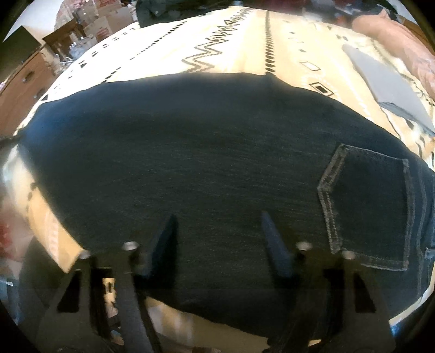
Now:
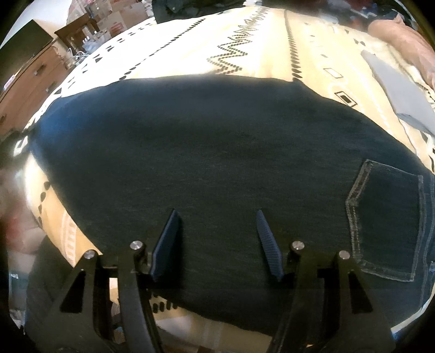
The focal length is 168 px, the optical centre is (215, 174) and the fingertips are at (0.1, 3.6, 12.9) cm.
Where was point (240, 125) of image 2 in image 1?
[214, 118]
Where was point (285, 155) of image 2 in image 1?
[254, 143]
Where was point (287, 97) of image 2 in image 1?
[255, 89]
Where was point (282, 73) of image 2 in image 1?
[255, 68]
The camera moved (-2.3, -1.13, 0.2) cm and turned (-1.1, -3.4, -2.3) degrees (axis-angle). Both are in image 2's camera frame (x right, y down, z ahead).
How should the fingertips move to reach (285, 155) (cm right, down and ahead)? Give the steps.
Same point in image 1: (254, 143)
Lens distortion: too large to triangulate
Depth ~ 13.5 cm
Right of the camera ~ 6.0 cm
Down from the camera ~ -1.6 cm
Offset = (right, down, depth) - fingertips = (6.0, -1.6, 13.5) - (0.1, 3.6, 12.9) = (5.9, -5.2, 0.6) cm
Between the fingers? no
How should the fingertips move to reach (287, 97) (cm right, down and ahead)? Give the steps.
Same point in image 1: (255, 89)
Lens distortion: too large to triangulate
Depth ~ 16.9 cm
Right of the camera ~ 8.5 cm
Down from the camera ~ -9.0 cm
Offset = (right, down, depth) - fingertips = (8.5, -9.0, 16.9) - (0.1, 3.6, 12.9) = (8.4, -12.6, 4.0) cm
Between the fingers? no
